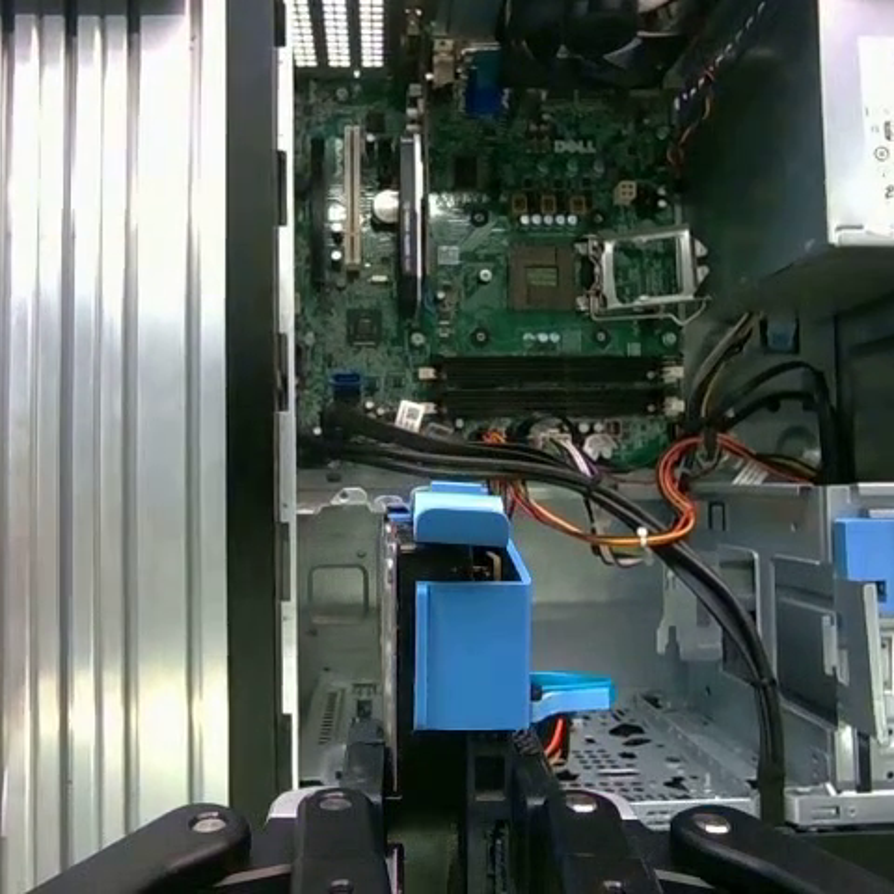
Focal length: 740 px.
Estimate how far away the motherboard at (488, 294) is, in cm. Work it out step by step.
Real size ≈ 21.8 cm
Opposite edges: (488, 53), (488, 425)
Size in pixels = 425 - 53 = 372 px
Distance from the camera = focal length · real size / size in pixels = 740 · 21.8 / 372 = 43.4 cm
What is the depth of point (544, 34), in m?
0.366
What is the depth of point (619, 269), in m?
0.457
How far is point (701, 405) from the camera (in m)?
0.448
